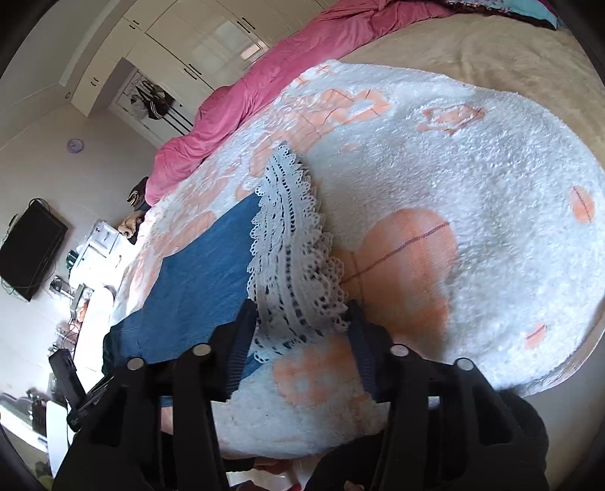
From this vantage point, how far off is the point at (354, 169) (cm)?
about 17.9 cm

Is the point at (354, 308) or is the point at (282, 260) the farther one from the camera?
the point at (282, 260)

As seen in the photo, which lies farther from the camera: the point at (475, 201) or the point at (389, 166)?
the point at (389, 166)

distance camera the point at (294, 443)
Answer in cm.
about 11.0 cm

